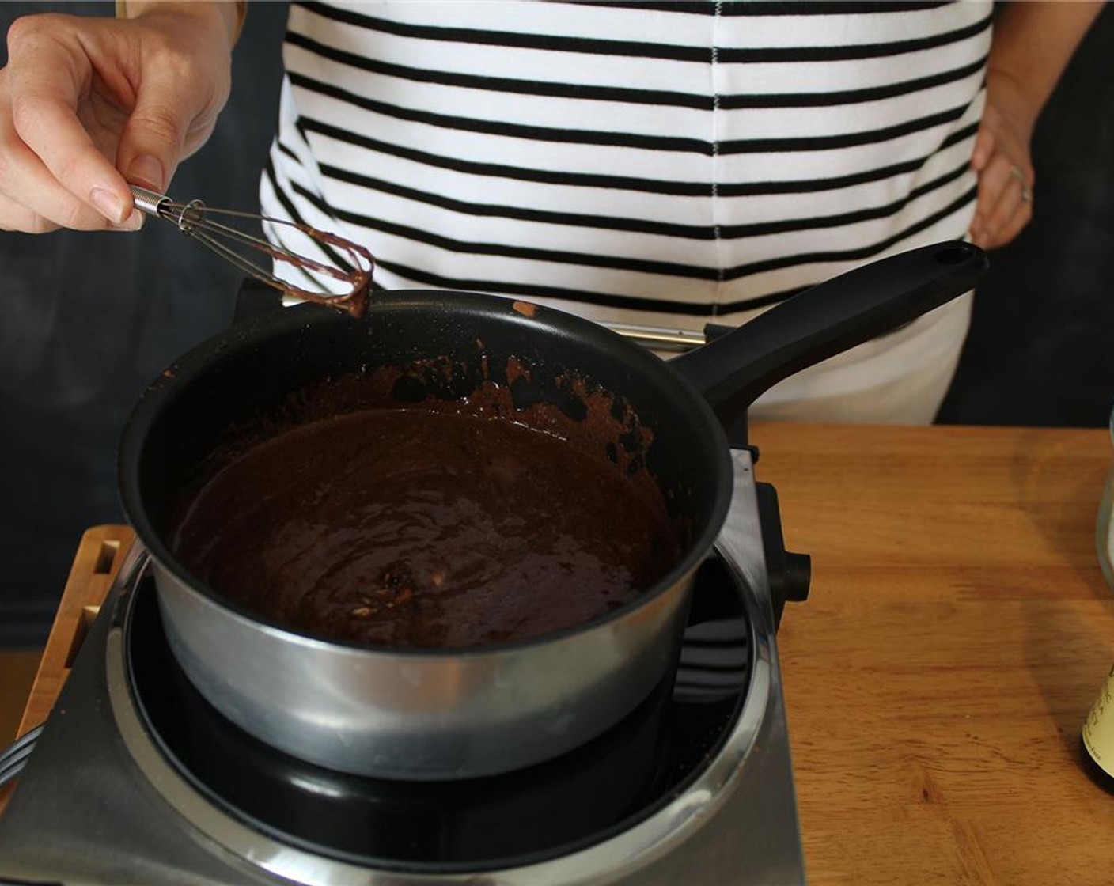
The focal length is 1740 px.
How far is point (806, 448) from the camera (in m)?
0.824
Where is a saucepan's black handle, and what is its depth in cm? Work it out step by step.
Pixel: (826, 323)
Opposite edges: (696, 386), (979, 250)
Apparent span = √((979 − 696)² + (386 − 250)²) = 314 px
Actual span ≈ 11.7 cm
Depth = focal length × actual span / apparent span = 1740 × 11.7 / 314 = 64.8 cm
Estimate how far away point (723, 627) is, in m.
0.613
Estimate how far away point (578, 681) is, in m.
0.537
